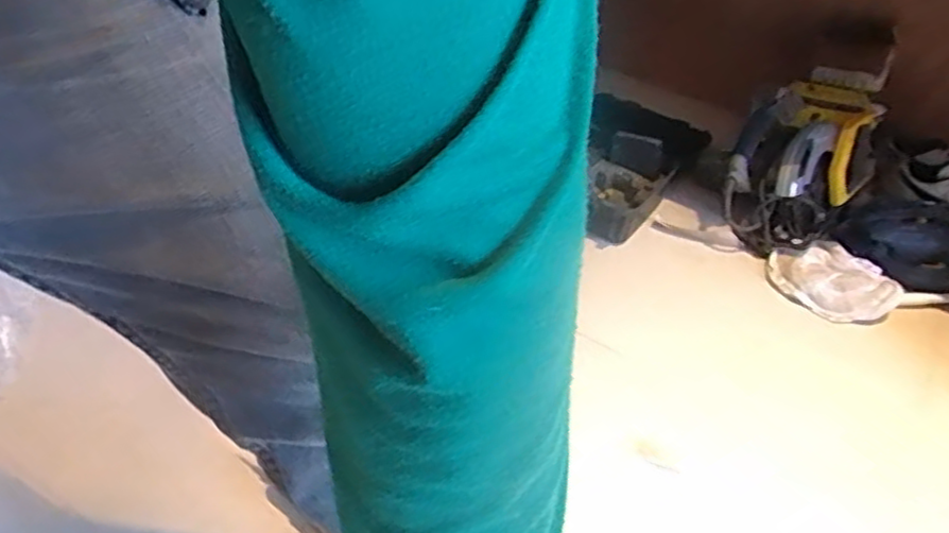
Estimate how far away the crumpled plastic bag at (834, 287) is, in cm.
130.4
